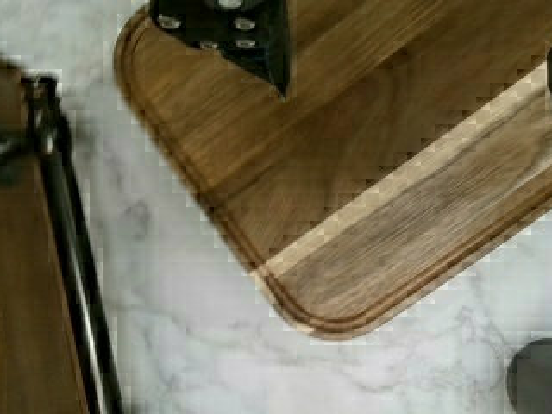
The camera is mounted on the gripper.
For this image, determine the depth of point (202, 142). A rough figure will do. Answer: 42 centimeters.
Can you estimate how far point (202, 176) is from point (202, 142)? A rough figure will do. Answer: 3 centimeters.
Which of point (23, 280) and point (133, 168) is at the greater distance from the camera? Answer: Point (133, 168).
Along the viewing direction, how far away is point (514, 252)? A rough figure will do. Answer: 39 centimeters.
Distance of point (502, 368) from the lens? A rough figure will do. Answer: 39 centimeters.
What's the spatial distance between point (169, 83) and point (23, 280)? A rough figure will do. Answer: 18 centimeters.
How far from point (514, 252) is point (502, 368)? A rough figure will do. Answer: 9 centimeters.
